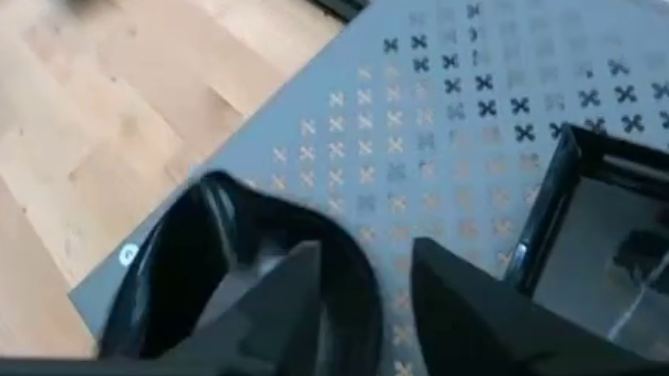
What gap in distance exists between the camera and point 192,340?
0.205 ft

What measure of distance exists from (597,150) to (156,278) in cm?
13.6

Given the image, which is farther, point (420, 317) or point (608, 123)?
point (608, 123)

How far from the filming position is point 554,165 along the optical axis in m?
0.147

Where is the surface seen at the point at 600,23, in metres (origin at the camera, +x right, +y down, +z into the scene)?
(0.097, -0.060, 0.182)

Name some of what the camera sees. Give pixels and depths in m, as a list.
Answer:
- square black plate (649, 248): 0.132 m
- round black mini plate (204, 277): 0.156 m

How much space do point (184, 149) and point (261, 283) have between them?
0.335 meters

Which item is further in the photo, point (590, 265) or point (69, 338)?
point (69, 338)

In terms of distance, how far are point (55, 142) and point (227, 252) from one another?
14.10 inches

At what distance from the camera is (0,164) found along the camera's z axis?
17.16 inches

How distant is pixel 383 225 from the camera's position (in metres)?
0.172

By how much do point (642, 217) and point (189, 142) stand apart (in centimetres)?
33.4

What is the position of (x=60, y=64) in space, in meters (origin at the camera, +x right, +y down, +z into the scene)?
(-0.269, -0.121, 0.467)

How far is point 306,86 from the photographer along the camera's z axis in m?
0.203

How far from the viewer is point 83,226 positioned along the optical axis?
15.33 inches

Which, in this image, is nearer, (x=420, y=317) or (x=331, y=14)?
(x=420, y=317)

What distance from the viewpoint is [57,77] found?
18.19 inches

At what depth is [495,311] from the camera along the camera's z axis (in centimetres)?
7.3
